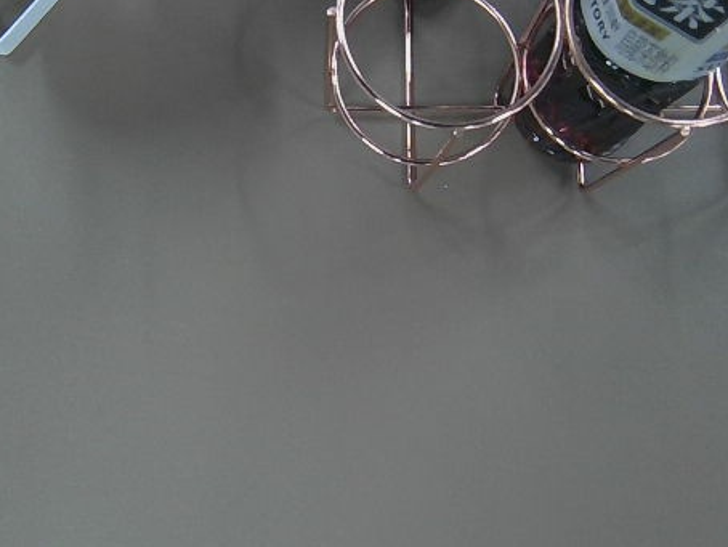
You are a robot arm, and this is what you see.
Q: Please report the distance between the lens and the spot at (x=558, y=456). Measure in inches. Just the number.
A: 15.0
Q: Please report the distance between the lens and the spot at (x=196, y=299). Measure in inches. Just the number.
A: 14.9
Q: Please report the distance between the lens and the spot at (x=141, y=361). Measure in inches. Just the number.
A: 14.7
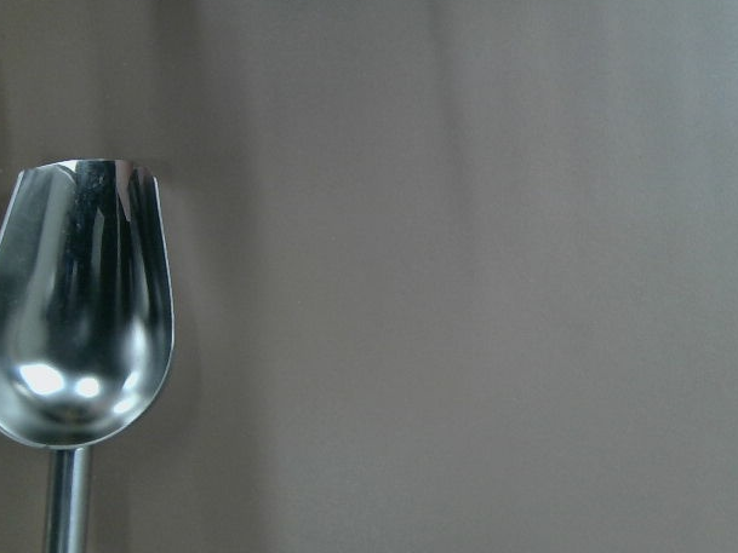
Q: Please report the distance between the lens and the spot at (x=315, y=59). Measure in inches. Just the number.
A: 12.4
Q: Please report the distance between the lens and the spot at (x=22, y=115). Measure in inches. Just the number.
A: 12.1
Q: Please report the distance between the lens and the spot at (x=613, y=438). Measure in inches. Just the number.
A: 12.9
